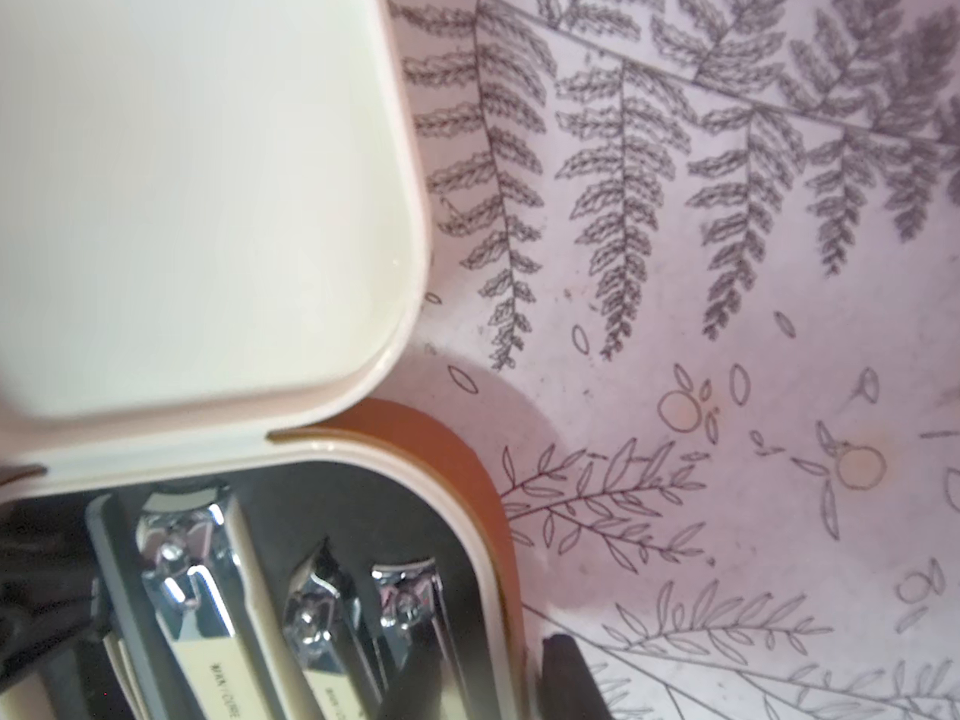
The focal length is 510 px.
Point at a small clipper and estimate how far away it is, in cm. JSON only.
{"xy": [326, 631], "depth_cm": 9.3}
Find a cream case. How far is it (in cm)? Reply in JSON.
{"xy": [98, 216], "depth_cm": 7.7}
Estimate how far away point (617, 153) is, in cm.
8.5
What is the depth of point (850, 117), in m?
0.081
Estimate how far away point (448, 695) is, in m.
0.100
